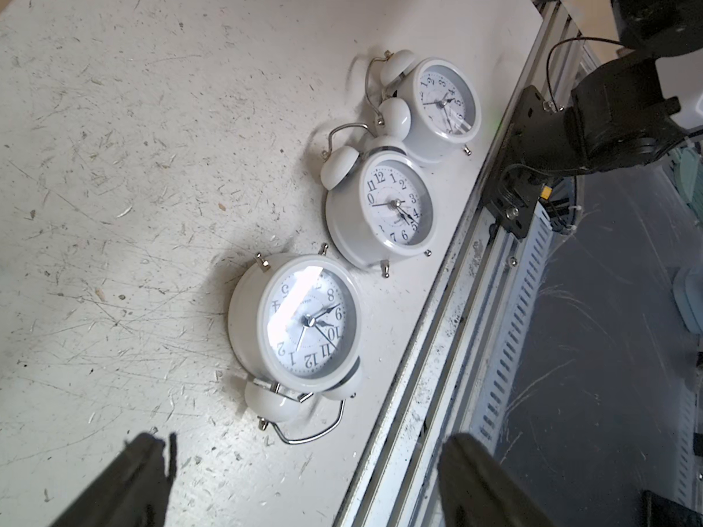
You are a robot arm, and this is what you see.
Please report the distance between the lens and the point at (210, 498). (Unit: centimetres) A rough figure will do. 24 centimeters.
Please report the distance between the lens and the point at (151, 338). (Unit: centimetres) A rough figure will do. 23 centimeters.
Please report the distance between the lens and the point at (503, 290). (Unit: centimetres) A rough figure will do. 43 centimeters.
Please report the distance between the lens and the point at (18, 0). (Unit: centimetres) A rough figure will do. 20 centimeters.
